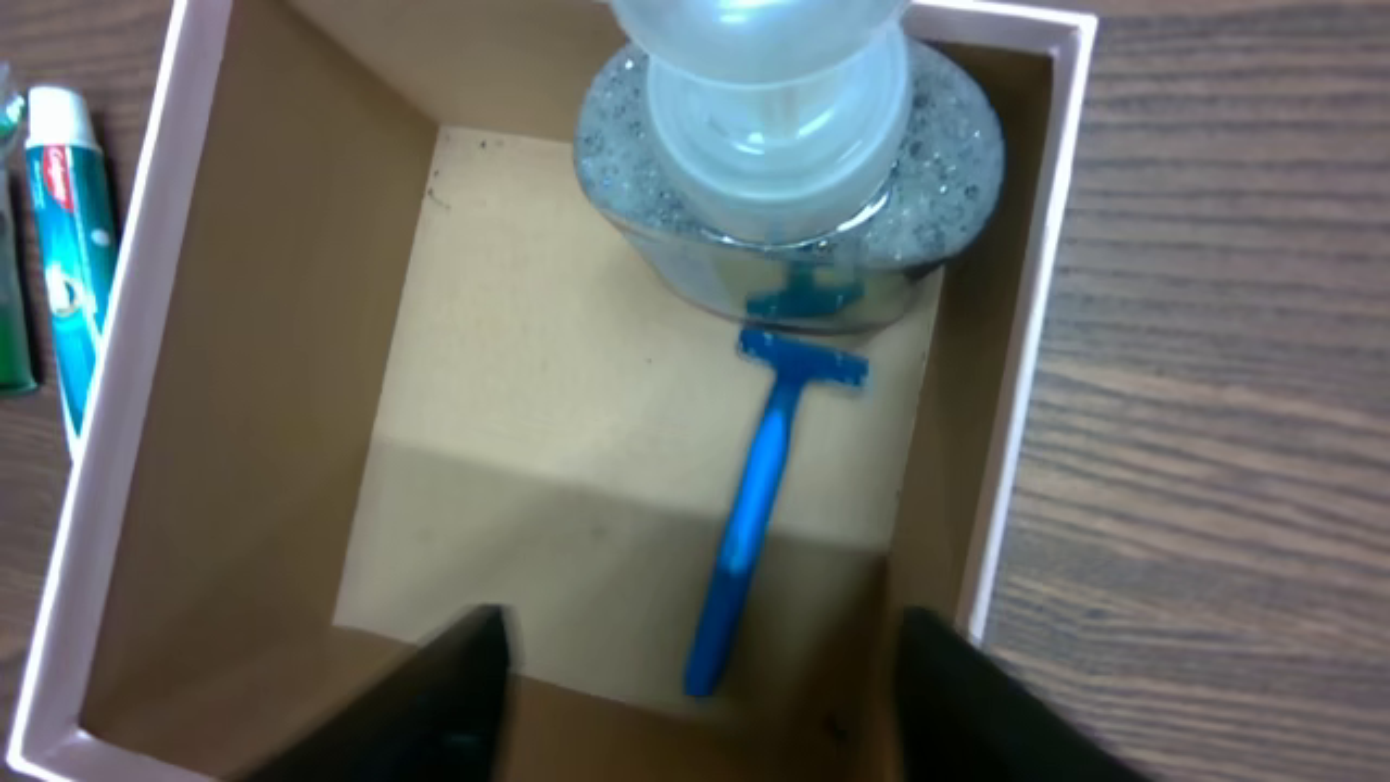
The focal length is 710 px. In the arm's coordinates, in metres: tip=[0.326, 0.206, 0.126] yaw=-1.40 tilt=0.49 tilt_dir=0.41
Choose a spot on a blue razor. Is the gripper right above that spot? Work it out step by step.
Blue razor: pixel (756, 511)
Spot straight below the gripper: (740, 521)
Error right in the image ≈ 0.005 m
Error up in the image ≈ 0.003 m
Image right, in the arm's axes = (cos(yaw), sin(yaw)) = (cos(-1.40), sin(-1.40)) = (0.170, -0.985)
Image up, in the arm's axes = (-sin(yaw), cos(yaw)) = (0.985, 0.170)
Move = error right × image right + error up × image up = 0.005 × (0.170, -0.985) + 0.003 × (0.985, 0.170) = (0.004, -0.004) m
Target = tip + move = (0.326, 0.206) + (0.004, -0.004) = (0.330, 0.202) m
Distance to move = √(0.004² + (-0.004)²) = 0.006 m
Lined up (within 0.02 m)? 0.006 < 0.02, so yes
